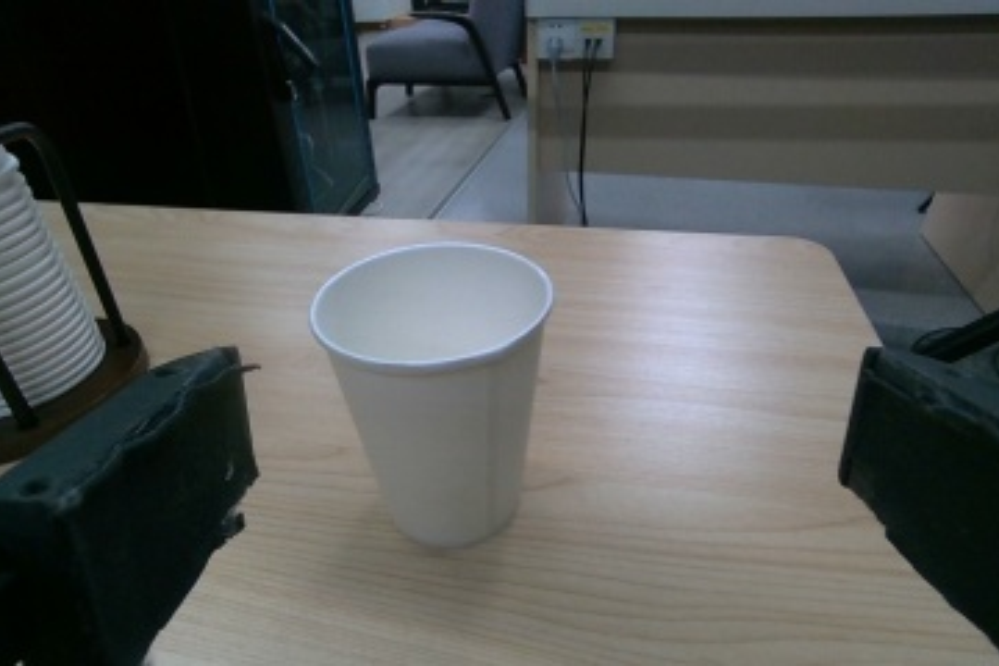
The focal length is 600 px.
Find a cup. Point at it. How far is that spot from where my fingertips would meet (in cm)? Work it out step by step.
Where the fingertips would meet: at (542, 378), depth ≈ 11.2 cm
Cup: at (439, 389), depth ≈ 16.7 cm
Forward = object depth - fingertip depth = 16.7 - 11.2 = 5.5 cm
Right of the fingertips ≈ -2.4 cm
Down from the fingertips ≈ 0.7 cm
Total distance = sqrt(forward^2 + right^2 + down^2) = sqrt(5.5^2 + (-2.4)^2 + 0.7^2) = 6.0 cm
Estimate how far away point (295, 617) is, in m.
0.198
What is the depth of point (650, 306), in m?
0.350
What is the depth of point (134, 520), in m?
0.063
